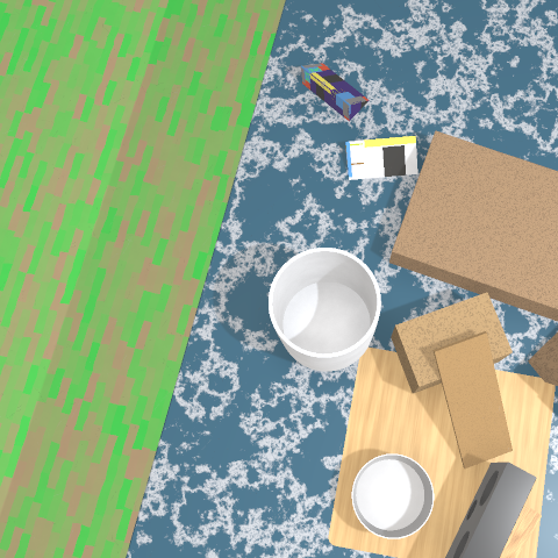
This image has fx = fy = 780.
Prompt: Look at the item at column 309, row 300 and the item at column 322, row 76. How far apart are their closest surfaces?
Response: 247 mm

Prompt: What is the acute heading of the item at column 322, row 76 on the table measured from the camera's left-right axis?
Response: 42°

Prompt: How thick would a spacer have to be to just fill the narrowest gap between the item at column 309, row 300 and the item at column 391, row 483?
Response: 128 mm

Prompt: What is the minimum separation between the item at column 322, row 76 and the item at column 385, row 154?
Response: 44 mm

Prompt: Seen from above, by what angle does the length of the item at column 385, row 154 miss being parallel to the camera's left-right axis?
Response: 4°

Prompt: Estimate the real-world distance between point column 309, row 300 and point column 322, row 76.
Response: 338 mm

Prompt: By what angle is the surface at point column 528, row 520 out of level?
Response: 0°

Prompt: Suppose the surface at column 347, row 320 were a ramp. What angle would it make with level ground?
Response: 0°

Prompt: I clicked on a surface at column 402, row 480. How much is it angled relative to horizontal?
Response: 0°

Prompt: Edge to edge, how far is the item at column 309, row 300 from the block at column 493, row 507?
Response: 227 mm

